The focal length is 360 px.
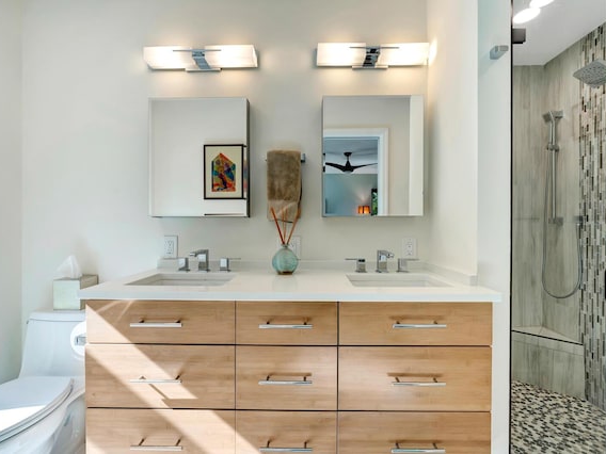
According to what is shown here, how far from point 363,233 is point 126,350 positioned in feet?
4.05

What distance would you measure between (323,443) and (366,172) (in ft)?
4.09

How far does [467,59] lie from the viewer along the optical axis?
1.44 m

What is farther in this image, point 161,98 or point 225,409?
point 161,98

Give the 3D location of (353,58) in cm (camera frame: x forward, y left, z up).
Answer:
(186, -27, 89)

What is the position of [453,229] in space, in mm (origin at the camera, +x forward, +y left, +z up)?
(1588, -679, -12)

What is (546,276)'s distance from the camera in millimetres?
1311

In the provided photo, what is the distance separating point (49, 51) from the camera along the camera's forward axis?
78.1 inches

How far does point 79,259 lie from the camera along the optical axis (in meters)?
1.99

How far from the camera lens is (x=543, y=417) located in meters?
1.31

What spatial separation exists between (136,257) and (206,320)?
0.94 metres

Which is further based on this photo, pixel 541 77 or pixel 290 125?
pixel 290 125

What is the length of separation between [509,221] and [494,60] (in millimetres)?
631

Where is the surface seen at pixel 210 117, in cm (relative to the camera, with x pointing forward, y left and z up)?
(190, 49, 58)

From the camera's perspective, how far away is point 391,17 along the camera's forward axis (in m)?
1.92

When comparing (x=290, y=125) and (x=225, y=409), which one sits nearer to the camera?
(x=225, y=409)

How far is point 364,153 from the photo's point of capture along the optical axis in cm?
186

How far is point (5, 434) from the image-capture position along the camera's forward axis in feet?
3.92

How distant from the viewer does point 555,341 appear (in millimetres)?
1300

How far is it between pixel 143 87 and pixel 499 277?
199cm

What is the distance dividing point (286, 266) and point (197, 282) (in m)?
0.46
